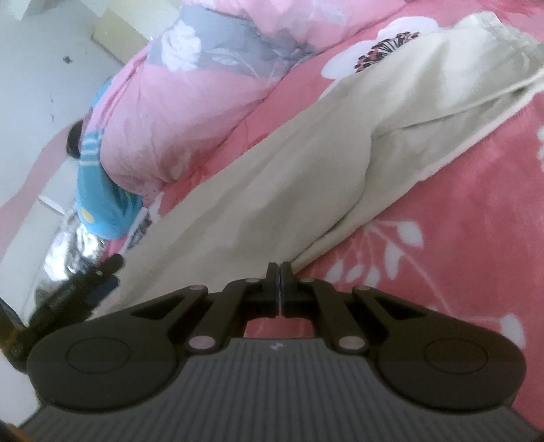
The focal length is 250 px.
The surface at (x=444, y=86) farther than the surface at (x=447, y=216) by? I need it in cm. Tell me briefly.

Close to 4.2 centimetres.

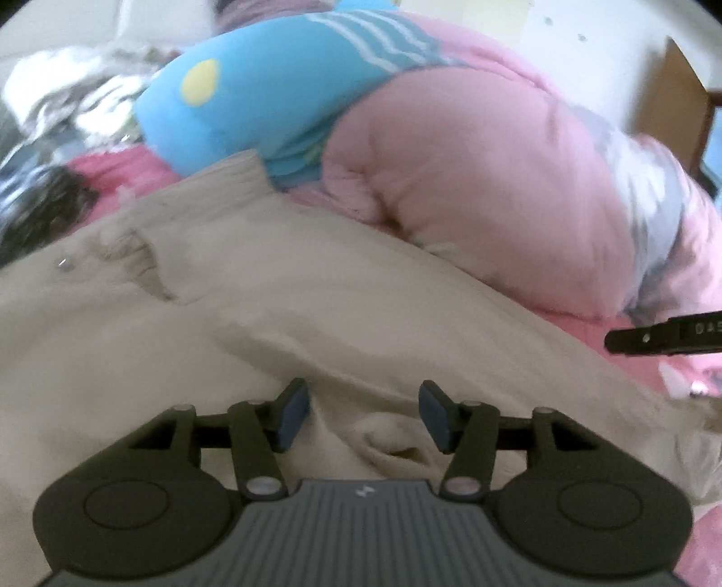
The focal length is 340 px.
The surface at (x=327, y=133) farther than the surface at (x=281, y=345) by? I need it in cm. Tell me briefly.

Close to 14.2 centimetres.

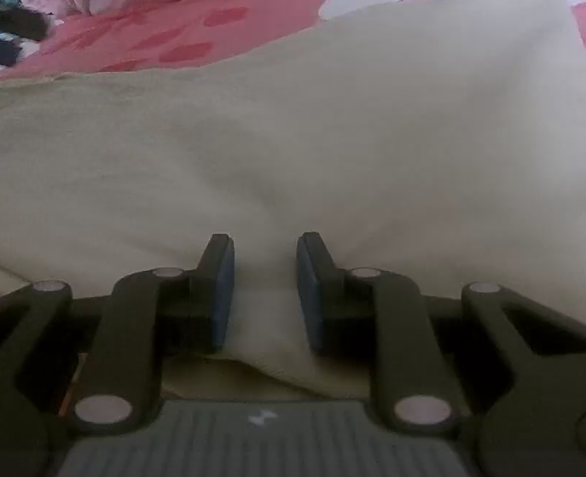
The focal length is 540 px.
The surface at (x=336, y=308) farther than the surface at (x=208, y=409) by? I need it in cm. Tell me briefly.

Close to 3.4 centimetres.

